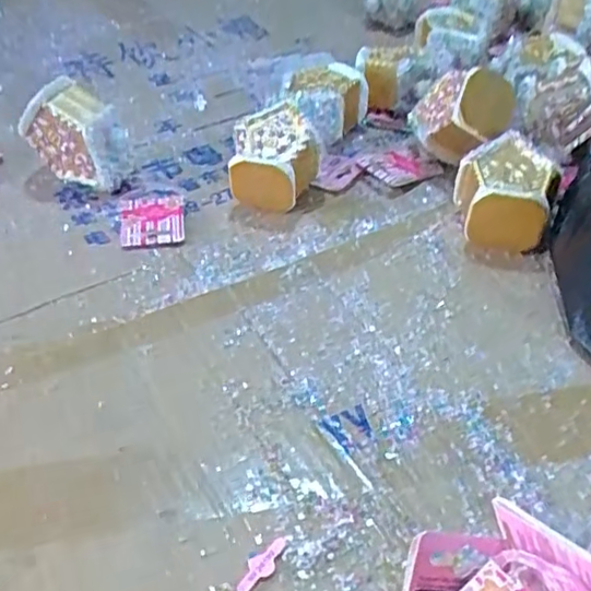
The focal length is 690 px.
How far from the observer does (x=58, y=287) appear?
457mm

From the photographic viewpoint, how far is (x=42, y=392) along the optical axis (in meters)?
0.384

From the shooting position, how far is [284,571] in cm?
30.8

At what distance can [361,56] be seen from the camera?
64.5 centimetres

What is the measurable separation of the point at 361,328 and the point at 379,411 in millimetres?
64

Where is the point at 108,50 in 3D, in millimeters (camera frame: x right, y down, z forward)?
(-196, -257, 733)

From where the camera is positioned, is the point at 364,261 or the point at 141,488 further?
the point at 364,261

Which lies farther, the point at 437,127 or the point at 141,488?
the point at 437,127

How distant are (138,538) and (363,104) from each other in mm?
432

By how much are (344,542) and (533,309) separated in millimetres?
205

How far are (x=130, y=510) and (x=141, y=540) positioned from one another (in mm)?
17

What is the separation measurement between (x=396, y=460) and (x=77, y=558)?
162 mm

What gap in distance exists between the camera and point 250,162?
506 millimetres

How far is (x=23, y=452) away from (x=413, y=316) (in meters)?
0.240

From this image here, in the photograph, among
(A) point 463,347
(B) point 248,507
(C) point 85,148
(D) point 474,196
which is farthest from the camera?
(C) point 85,148

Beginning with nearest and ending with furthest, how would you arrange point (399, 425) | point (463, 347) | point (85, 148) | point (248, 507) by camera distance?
point (248, 507), point (399, 425), point (463, 347), point (85, 148)

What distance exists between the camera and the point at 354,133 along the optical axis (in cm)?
61.0

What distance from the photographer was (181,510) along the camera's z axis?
330 millimetres

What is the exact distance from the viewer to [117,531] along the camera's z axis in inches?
12.64

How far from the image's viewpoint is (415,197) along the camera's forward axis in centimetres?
54.6

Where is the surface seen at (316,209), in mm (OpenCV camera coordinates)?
(16, -67, 542)

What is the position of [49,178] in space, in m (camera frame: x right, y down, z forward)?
(-0.198, -0.094, 0.557)

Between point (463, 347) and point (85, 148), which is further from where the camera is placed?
point (85, 148)
